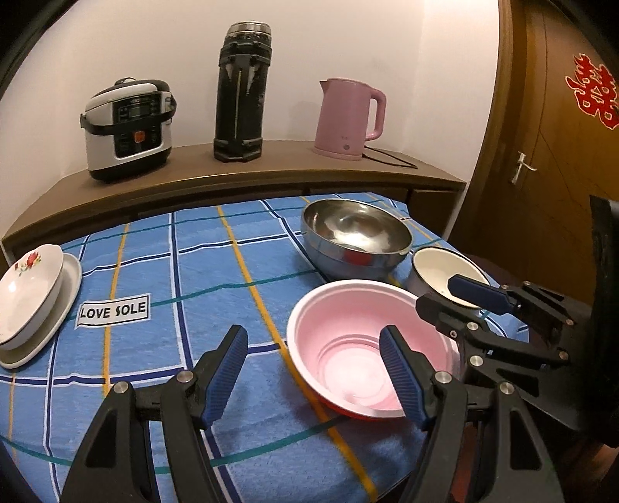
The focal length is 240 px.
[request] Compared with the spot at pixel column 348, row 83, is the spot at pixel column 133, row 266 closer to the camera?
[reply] yes
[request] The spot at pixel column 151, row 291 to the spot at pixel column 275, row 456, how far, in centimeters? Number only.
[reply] 19.4
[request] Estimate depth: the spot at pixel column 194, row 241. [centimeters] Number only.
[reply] 27.9
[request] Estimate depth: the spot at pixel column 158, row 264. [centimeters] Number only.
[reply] 23.7
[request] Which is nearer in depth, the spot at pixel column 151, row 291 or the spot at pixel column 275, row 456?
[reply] spot at pixel column 275, row 456
